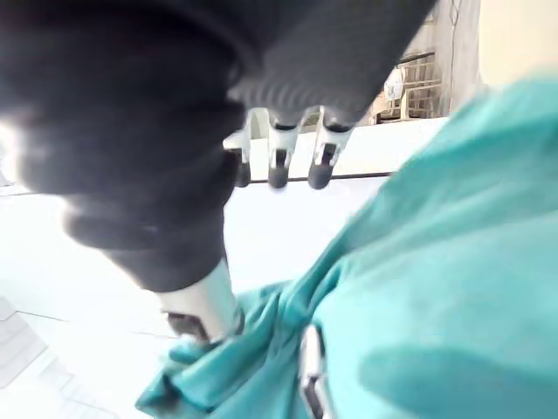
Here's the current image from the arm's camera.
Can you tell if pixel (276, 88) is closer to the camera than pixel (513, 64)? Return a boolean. true
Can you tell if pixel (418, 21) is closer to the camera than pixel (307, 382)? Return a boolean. true
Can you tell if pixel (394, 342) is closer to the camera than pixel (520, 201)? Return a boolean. true
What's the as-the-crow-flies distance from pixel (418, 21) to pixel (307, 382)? 15.8 centimeters
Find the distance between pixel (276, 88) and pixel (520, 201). 14.2 centimeters
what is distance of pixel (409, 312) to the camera 10.4 centimeters
